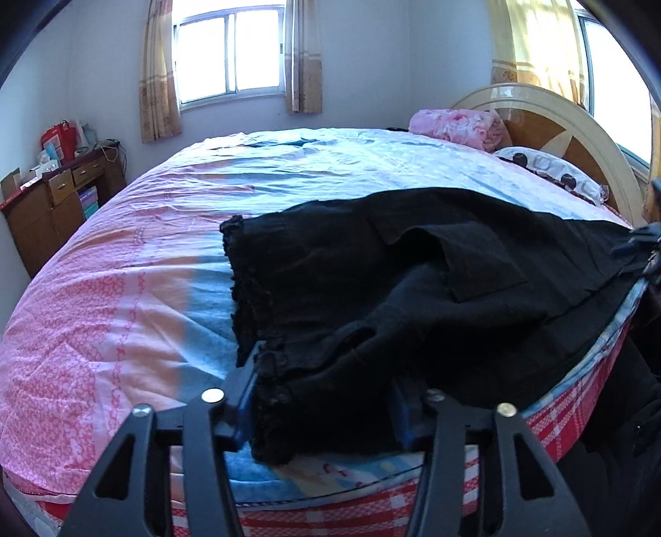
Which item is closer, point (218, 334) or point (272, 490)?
point (272, 490)

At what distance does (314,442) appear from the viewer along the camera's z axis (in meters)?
0.100

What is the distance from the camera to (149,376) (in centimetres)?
11.7

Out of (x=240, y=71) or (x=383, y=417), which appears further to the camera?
(x=240, y=71)

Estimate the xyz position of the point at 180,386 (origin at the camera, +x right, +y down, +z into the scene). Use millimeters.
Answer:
(-80, 59, 117)

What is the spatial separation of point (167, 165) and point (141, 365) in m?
0.523

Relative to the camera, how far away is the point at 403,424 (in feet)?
0.221

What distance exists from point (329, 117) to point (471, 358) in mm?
2411

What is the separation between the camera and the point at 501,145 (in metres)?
1.142

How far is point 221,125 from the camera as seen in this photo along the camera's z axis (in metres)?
1.763

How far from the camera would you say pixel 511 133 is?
3.487 feet

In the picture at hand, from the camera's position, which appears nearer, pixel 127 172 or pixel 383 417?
pixel 383 417

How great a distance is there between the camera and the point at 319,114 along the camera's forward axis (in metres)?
1.925

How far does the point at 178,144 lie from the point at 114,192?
702 millimetres

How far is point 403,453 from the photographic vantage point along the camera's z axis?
9.7cm

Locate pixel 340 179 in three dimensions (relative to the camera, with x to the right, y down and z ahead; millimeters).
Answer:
(31, -170, 396)

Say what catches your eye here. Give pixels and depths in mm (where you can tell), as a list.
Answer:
- pillow (550, 173)
- pink rolled blanket (454, 126): 1094 mm
- bed (124, 289): 161 mm
- wooden dresser (53, 206)

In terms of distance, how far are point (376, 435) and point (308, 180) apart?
375 mm
